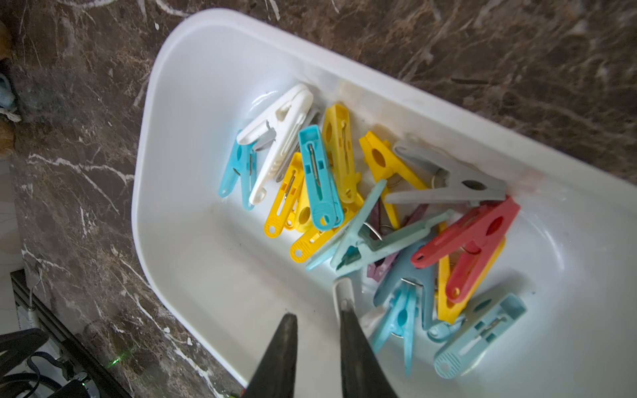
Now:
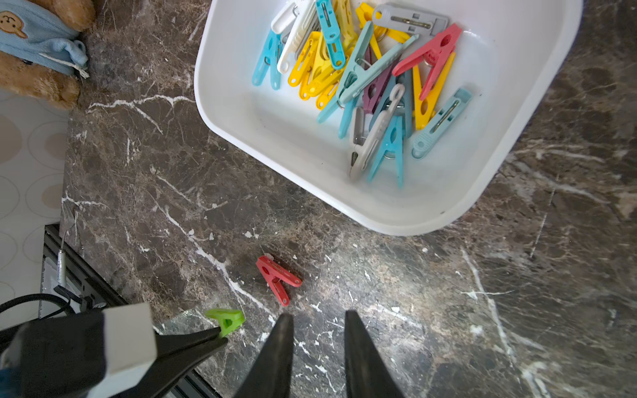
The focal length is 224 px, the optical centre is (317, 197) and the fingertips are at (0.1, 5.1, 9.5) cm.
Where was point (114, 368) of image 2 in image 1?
out of view
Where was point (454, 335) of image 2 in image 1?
out of view
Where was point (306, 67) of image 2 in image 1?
[290, 208]
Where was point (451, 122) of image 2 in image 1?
[491, 341]
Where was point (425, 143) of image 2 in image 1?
[451, 367]
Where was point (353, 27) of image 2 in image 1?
[355, 177]
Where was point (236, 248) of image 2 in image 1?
[218, 362]
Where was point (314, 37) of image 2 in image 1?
[298, 166]
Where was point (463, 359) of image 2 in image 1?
out of view
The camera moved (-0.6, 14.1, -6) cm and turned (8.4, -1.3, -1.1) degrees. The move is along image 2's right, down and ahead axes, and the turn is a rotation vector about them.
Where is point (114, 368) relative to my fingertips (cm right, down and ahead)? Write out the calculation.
In image 1: out of view, so can't triangulate
Depth ≈ 9.8 cm
Right of the camera ≈ -9.0 cm
Down from the camera ≈ 7.0 cm
Offset = (right, down, depth) − fingertips = (-9.0, 7.0, 9.8) − (0.1, 5.1, 9.5) = (-9.1, 1.9, 0.3) cm
If I closed now, would that point be between the fingertips? no
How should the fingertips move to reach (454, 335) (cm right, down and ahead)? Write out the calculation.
In image 1: out of view, so can't triangulate
Depth ≈ 18.6 cm
Right of the camera ≈ 11.4 cm
Down from the camera ≈ 10.8 cm
Offset = (right, down, depth) − fingertips = (11.4, 10.8, 18.6) − (0.1, 5.1, 9.5) = (11.3, 5.7, 9.1) cm
If I closed now, would that point be between the fingertips? no
